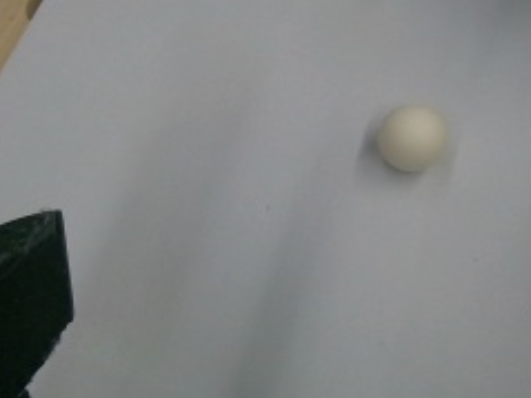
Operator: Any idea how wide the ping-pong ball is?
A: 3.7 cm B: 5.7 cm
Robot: A
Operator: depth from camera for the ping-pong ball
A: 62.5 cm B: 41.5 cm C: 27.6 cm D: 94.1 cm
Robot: C
